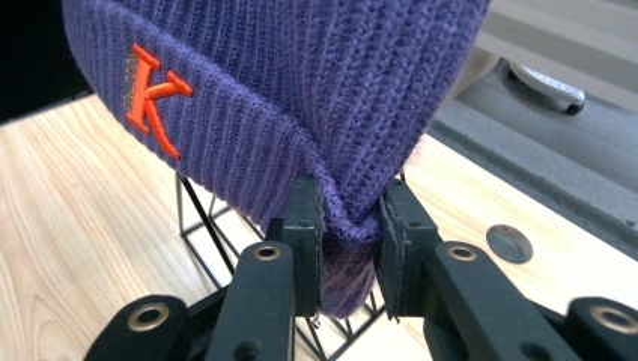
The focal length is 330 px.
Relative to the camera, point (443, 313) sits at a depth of 65mm.
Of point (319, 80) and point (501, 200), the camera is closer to point (319, 80).
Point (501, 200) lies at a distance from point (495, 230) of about 49mm.
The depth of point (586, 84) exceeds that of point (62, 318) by 803mm.
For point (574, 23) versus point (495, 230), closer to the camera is point (495, 230).
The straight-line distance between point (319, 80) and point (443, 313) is 56mm.
